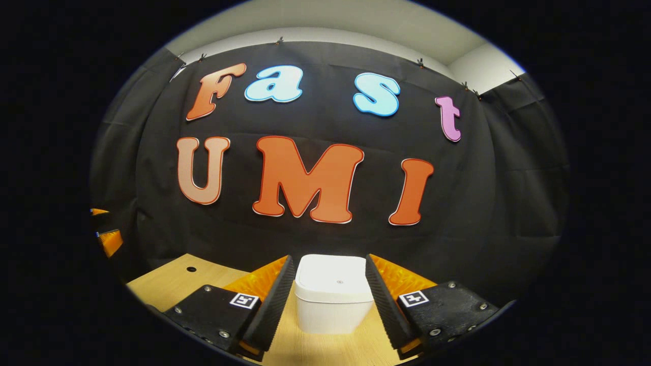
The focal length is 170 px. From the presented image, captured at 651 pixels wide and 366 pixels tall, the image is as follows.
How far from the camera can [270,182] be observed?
499 millimetres

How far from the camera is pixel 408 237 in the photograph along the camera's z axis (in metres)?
0.59

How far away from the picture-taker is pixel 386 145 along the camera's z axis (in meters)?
0.52

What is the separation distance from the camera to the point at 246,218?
529 mm

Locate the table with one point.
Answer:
(168, 284)

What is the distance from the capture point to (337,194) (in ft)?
1.72

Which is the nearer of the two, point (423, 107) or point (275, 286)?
point (275, 286)

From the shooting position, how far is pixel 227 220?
1.738ft

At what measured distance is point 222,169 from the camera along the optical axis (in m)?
0.48

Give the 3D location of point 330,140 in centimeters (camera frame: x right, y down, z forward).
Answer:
(1.2, -17.1, 50.2)

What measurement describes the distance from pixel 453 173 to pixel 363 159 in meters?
0.44

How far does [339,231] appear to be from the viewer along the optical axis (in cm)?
56.2

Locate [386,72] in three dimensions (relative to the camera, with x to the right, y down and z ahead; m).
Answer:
(0.256, -0.561, 0.493)

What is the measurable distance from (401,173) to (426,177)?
12.4 cm

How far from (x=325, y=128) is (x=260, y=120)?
0.22m

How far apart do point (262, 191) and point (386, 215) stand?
44.7cm

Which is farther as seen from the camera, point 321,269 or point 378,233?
point 378,233

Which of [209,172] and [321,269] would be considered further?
[209,172]
